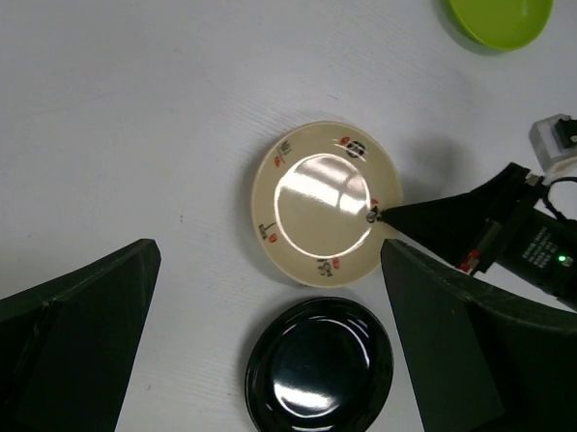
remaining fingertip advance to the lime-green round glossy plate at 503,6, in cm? 35.7 cm
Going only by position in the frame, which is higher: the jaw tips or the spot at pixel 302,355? the jaw tips
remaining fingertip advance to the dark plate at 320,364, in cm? 2.6 cm
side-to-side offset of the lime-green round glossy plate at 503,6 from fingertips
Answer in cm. right 25.5 cm
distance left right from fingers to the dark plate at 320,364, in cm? right 4.1 cm
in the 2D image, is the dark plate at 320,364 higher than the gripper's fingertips no
